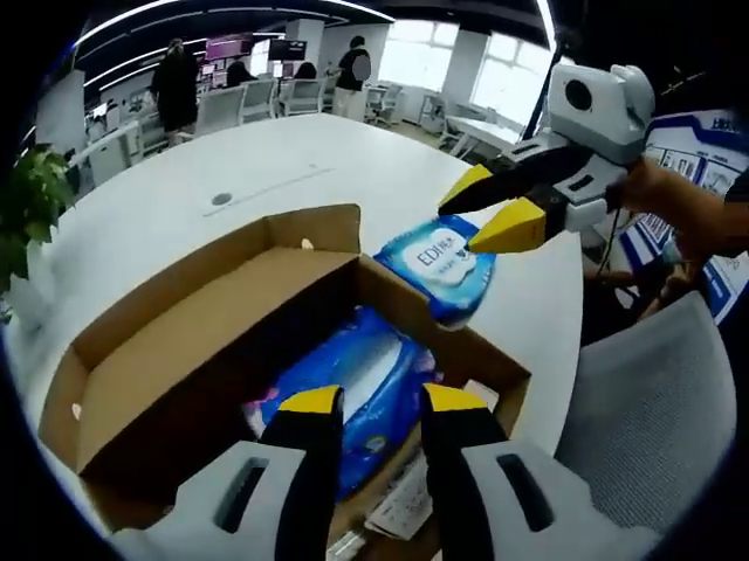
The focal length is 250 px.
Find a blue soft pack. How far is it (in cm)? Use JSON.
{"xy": [430, 256], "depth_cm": 28.5}
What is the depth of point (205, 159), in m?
0.466
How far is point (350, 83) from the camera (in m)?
2.667
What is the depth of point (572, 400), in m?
0.221
